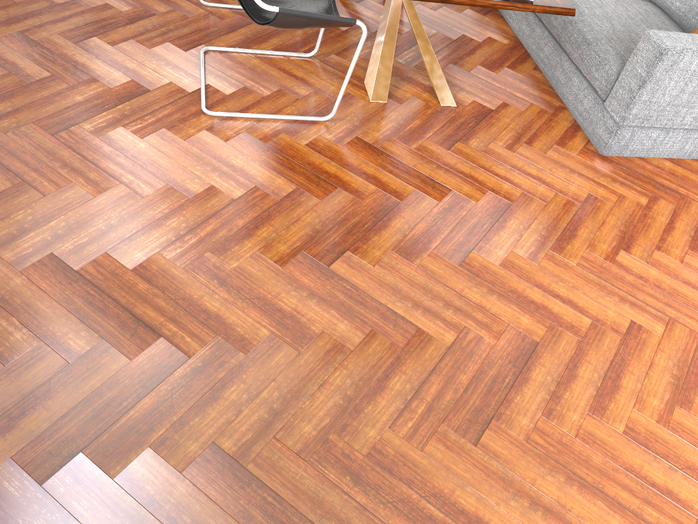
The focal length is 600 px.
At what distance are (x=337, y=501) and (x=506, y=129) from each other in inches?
92.8

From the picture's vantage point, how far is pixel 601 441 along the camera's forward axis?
2123 millimetres

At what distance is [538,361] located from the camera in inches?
91.0

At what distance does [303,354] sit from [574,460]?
1.00 metres

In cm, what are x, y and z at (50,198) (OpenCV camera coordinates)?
(-121, -31, 244)

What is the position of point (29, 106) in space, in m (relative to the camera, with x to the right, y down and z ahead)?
(-1.48, -0.78, 2.81)

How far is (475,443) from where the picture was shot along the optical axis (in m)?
2.03

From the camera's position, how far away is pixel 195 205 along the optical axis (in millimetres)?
2562

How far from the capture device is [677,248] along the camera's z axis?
2.94m

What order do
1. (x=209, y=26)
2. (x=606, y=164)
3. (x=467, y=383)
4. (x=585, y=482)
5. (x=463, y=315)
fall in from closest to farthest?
(x=585, y=482) → (x=467, y=383) → (x=463, y=315) → (x=606, y=164) → (x=209, y=26)

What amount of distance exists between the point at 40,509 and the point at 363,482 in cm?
92

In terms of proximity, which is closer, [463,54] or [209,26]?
[209,26]

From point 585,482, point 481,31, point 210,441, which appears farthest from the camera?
point 481,31

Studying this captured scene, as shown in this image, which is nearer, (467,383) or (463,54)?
(467,383)

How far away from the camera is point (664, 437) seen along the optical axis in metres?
2.18

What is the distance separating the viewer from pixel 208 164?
2.75 meters

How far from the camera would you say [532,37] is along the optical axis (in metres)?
4.05

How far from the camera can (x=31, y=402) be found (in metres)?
1.86

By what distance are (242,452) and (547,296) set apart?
4.70 feet

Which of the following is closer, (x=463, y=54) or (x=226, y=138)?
(x=226, y=138)

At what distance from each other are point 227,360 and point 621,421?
1430 millimetres

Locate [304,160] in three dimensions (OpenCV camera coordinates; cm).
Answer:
(-21, -55, 289)

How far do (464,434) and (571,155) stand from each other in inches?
76.4
